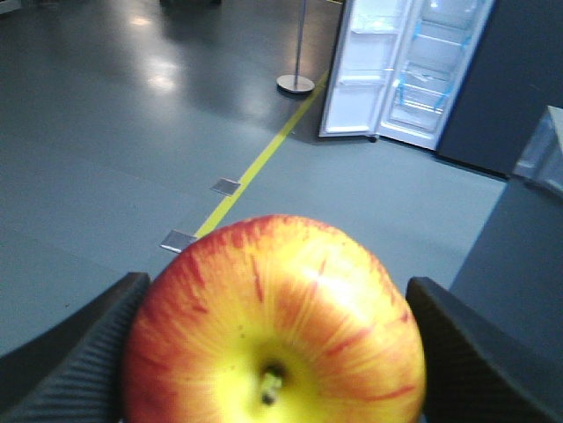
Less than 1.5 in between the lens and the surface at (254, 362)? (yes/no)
no
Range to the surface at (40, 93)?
I'd estimate 2680 mm.
